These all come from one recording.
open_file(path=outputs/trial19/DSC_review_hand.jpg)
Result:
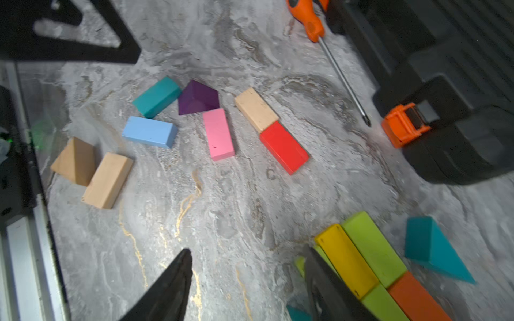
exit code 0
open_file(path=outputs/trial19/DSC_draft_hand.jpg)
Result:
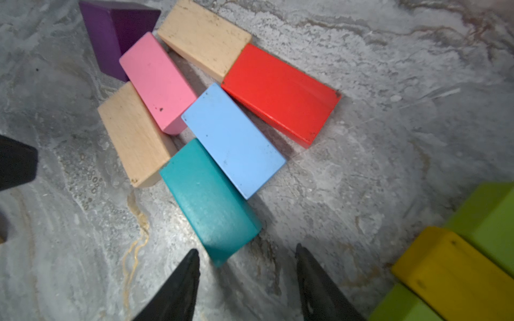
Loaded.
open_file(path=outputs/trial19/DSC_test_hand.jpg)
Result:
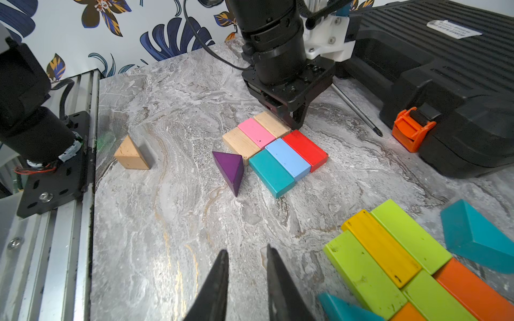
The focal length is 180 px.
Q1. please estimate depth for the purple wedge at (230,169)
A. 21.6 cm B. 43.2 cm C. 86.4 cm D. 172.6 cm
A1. A. 21.6 cm

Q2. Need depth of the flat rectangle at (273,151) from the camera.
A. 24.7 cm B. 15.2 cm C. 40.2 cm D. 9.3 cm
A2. A. 24.7 cm

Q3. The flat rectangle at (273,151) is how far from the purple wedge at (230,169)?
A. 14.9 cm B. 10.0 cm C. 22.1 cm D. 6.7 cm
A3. D. 6.7 cm

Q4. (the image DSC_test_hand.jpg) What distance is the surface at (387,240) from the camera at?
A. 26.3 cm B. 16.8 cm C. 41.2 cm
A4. B. 16.8 cm

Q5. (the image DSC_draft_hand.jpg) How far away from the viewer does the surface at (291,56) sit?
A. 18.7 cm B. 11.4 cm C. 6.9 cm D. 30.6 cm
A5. B. 11.4 cm

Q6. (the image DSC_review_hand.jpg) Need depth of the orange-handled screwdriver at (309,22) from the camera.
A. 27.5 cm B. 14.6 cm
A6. A. 27.5 cm

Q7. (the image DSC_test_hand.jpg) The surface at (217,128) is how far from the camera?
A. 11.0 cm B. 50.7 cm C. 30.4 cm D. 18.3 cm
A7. C. 30.4 cm

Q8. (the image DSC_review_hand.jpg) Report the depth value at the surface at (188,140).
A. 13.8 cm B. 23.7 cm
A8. B. 23.7 cm

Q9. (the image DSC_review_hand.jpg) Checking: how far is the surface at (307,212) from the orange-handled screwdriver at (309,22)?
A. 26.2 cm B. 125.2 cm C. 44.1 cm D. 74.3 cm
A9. A. 26.2 cm

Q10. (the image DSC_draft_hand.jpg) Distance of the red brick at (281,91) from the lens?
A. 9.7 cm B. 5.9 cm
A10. A. 9.7 cm

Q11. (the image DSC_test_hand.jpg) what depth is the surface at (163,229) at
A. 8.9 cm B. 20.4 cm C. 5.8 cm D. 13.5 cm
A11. B. 20.4 cm

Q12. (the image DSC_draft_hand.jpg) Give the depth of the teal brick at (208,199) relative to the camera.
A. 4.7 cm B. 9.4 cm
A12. B. 9.4 cm

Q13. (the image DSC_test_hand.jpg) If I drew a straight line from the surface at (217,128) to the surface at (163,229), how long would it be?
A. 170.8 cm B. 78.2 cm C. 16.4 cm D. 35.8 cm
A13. C. 16.4 cm

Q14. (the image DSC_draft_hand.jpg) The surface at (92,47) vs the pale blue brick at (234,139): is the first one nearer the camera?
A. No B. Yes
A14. A. No

